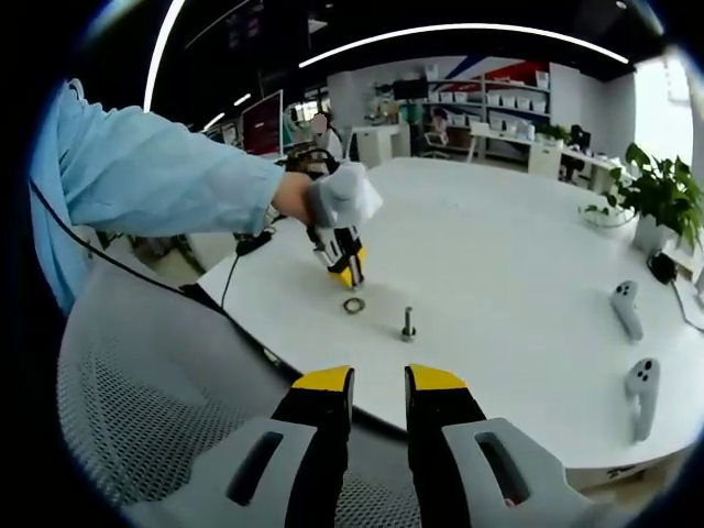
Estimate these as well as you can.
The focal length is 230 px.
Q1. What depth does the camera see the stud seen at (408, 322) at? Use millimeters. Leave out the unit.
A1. 291

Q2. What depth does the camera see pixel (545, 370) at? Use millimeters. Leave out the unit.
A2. 225

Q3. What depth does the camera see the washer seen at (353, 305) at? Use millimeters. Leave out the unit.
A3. 379

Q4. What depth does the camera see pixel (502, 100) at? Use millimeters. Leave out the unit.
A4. 3596

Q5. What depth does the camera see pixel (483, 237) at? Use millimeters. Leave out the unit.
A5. 494

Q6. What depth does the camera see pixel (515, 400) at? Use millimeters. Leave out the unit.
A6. 207

